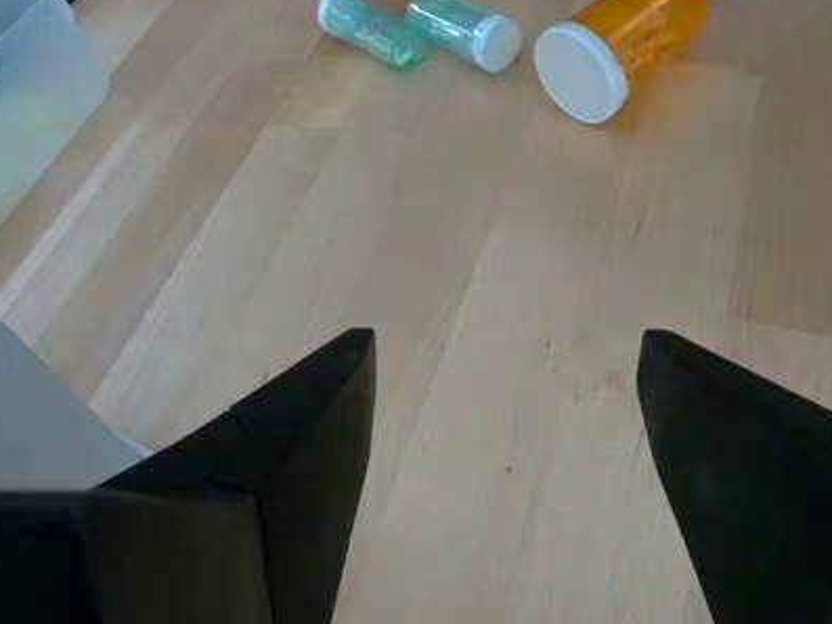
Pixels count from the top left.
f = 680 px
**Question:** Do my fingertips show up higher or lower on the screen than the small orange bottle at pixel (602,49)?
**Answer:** In the picture, the fingertips appear lower than the small orange bottle at pixel (602,49).

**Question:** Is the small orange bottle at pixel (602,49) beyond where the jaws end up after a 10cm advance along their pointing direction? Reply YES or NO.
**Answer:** YES

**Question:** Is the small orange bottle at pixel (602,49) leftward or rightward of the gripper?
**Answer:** The answer is right.

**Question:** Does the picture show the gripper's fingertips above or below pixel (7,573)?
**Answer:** In the picture, the gripper's fingertips are above pixel (7,573).

